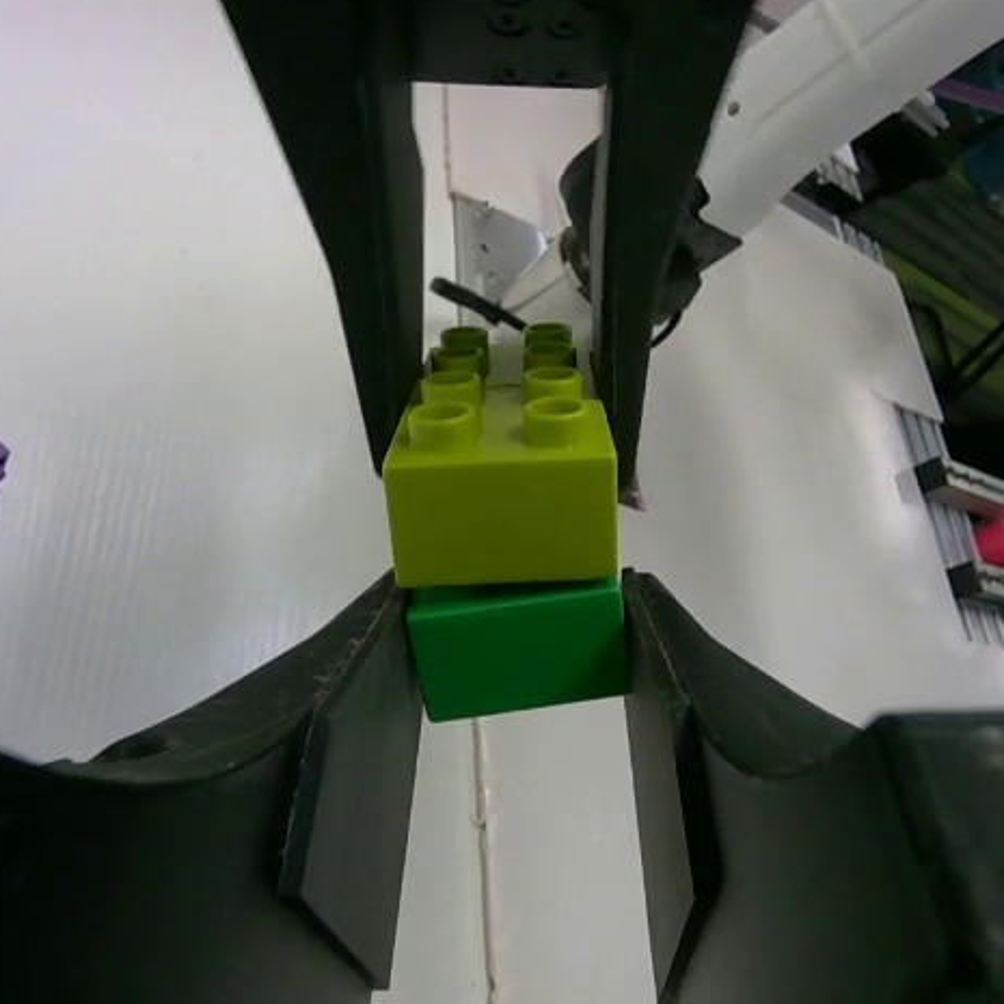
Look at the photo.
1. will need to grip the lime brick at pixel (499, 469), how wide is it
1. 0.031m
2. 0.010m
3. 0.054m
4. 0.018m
1
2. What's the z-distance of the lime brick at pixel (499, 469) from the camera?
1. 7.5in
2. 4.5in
2
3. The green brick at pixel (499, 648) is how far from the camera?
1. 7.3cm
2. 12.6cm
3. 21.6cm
2
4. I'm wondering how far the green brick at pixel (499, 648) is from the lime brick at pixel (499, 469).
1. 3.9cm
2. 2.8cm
2
